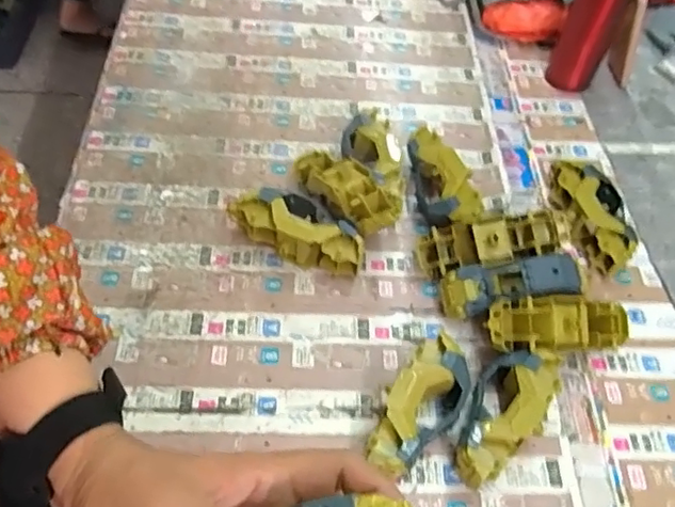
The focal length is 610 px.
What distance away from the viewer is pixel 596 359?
0.697 m

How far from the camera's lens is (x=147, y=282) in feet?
2.340

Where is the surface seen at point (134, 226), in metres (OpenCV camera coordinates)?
(-0.253, -0.032, 0.766)

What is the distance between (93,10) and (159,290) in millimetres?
1787

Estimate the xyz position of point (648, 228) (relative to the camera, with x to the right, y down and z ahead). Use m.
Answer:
(0.424, -0.032, 0.832)

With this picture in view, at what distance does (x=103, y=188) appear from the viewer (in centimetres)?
79.2

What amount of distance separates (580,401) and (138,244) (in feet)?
1.794

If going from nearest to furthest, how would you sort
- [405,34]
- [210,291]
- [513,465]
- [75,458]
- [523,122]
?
[75,458] → [513,465] → [210,291] → [523,122] → [405,34]

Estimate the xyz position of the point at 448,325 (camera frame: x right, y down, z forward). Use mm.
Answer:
(130, 85, 711)

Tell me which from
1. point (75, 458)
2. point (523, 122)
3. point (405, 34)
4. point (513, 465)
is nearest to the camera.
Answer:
point (75, 458)

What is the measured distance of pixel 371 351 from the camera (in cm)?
68.1

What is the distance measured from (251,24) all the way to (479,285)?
643 mm

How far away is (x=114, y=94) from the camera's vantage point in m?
0.911

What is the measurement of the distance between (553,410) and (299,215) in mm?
367

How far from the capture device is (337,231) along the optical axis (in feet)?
2.346

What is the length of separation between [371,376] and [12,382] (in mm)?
422

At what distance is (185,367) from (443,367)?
27.7 cm

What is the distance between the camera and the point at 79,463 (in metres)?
0.280

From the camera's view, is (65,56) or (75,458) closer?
(75,458)

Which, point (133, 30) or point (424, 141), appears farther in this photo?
point (133, 30)

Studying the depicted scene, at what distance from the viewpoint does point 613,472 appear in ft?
2.032

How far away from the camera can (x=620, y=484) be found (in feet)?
2.004

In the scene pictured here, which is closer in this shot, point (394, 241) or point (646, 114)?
point (394, 241)
